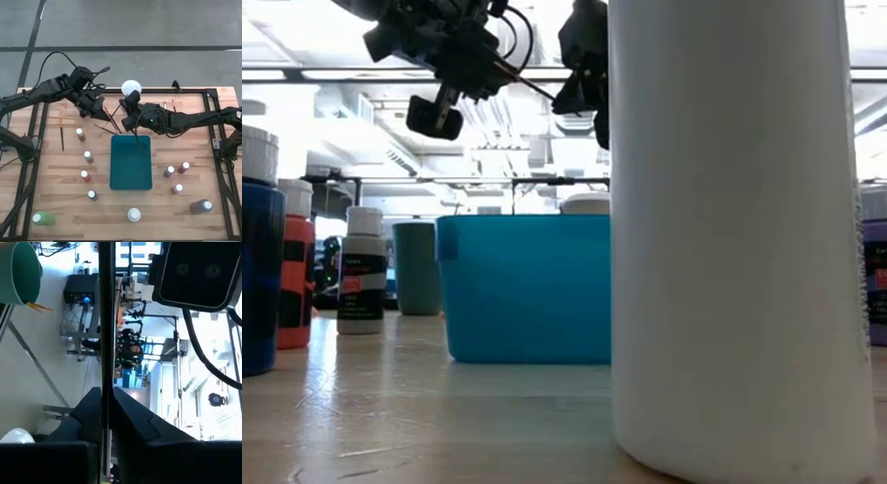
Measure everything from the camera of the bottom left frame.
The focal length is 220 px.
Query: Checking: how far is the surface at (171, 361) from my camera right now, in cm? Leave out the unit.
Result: 490.5
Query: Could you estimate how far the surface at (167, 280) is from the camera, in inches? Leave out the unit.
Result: 6.1
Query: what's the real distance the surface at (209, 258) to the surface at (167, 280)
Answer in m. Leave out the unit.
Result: 0.028
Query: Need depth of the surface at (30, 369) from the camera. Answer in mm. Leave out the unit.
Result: 2392
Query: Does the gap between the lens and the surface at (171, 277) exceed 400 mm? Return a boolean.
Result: False
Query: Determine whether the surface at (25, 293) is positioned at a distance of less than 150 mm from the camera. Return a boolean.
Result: False
